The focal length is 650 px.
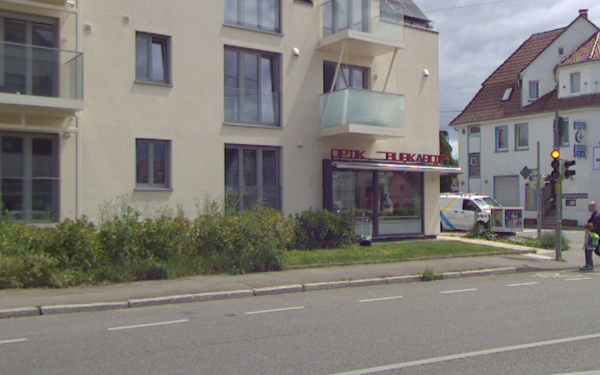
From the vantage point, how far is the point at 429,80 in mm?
23758

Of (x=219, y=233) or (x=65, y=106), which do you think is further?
(x=65, y=106)

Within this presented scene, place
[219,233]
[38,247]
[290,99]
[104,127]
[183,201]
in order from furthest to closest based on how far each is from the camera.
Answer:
[290,99], [183,201], [104,127], [219,233], [38,247]

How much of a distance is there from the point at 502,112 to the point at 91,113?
34.9 meters

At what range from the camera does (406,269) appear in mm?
13952

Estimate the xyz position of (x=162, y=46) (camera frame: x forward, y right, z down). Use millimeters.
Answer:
(18049, -3796, -3736)

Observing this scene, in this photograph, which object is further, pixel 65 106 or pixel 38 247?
pixel 65 106

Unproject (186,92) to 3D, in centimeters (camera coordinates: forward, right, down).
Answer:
(1815, -315, -253)

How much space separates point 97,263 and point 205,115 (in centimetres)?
724

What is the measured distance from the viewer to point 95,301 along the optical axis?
393 inches

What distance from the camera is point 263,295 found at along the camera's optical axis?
426 inches

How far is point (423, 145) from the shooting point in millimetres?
23553

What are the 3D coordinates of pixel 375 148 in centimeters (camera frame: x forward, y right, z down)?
(2221, 259, -129)

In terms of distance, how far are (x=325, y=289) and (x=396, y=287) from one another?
1.32 m

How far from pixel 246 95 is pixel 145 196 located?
447 centimetres

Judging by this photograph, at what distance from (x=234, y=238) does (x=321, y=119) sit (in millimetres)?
7691

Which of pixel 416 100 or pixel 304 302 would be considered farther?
pixel 416 100

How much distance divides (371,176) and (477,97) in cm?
2894

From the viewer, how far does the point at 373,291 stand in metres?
11.5

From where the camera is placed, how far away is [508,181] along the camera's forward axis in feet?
149

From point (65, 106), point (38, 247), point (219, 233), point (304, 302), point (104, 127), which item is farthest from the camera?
point (104, 127)

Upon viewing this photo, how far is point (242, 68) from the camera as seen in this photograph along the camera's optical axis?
22.1m

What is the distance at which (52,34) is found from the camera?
16242mm
